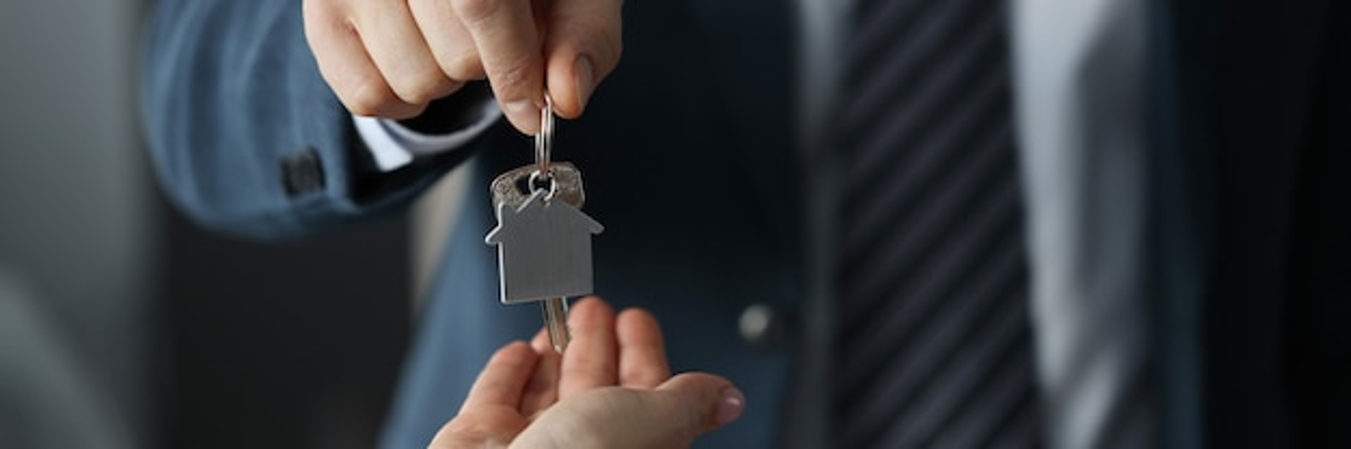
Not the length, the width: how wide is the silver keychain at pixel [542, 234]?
about 36 mm
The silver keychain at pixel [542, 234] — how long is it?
about 79 mm
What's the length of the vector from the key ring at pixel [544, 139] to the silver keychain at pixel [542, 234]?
about 30 mm
